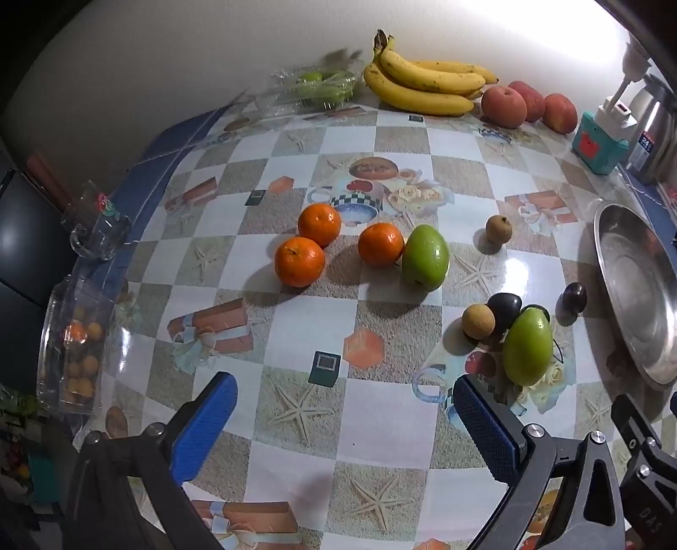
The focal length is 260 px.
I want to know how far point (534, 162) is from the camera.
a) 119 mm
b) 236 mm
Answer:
b
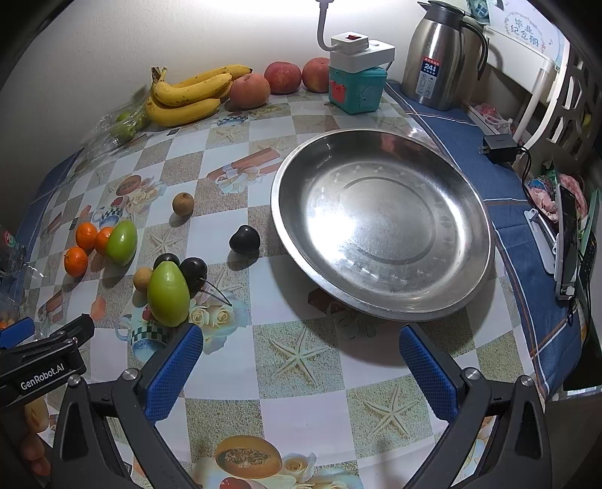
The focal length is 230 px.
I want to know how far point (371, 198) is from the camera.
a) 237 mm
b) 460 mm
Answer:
a
